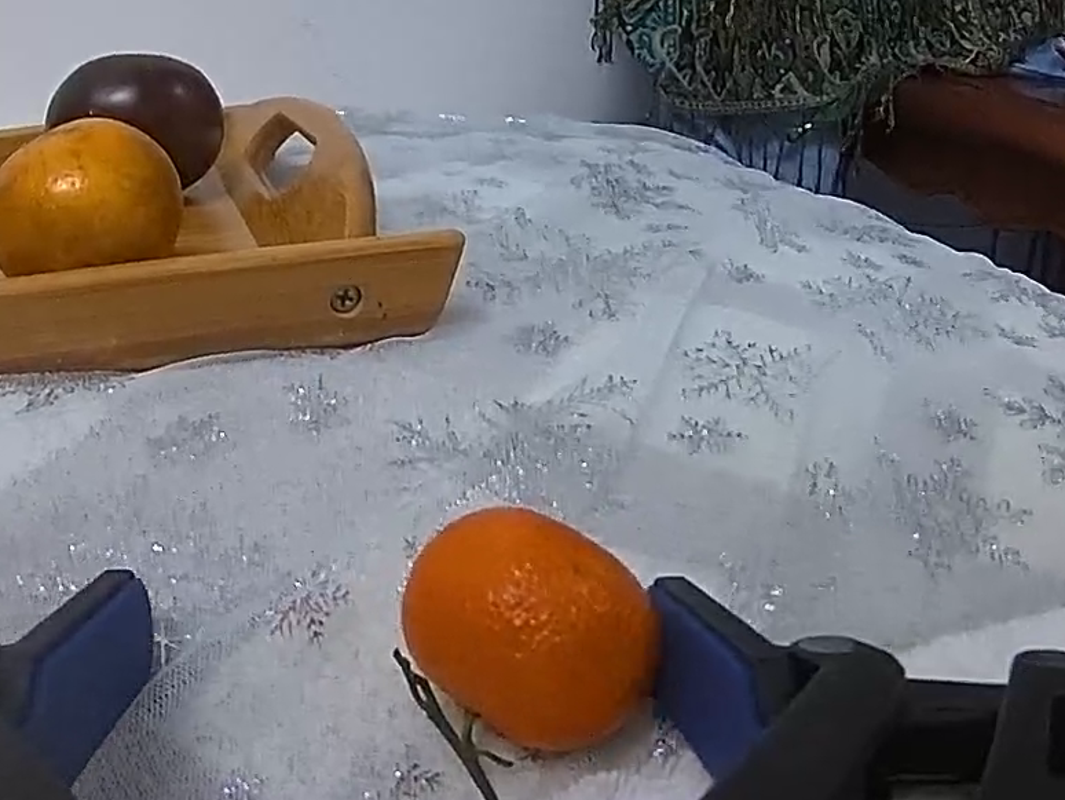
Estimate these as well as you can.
Q1. Judging by the image, how wide do you think the small orange round fruit located at column 520, row 612 is?
A1. roughly 3.4cm

Q2. Can you estimate how far the large dark purple fruit located at column 161, row 97 is from the small orange round fruit located at column 520, row 612?
A2. roughly 27.0cm

Q3. The large dark purple fruit located at column 161, row 97 or the small orange round fruit located at column 520, row 612, farther from camera?
A3. the large dark purple fruit

